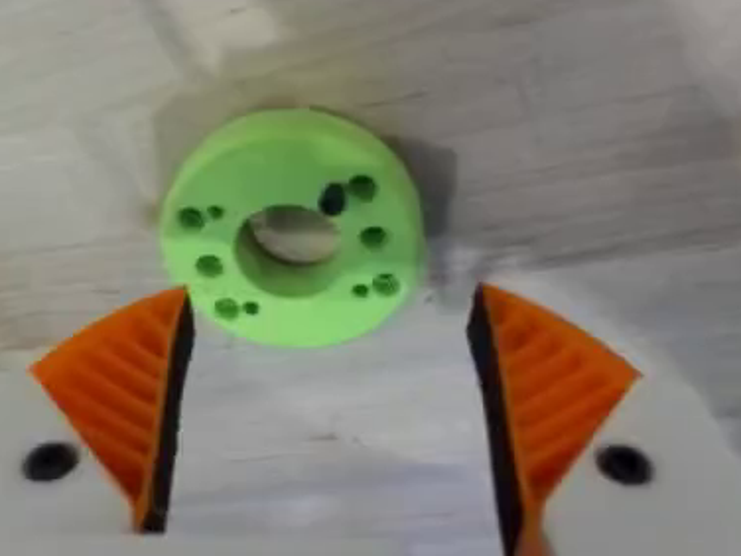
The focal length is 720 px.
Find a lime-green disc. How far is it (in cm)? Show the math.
Position in the image: (290, 162)
Edges: (160, 228), (420, 228)
Span in pixels = 420 - 160 = 260 px
True span ≈ 8.6 cm
Depth = focal length * true span / span in pixels = 720 * 8.6 / 260 = 23.8 cm
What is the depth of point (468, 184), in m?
0.245
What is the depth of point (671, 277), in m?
0.259
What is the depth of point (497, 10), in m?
0.212
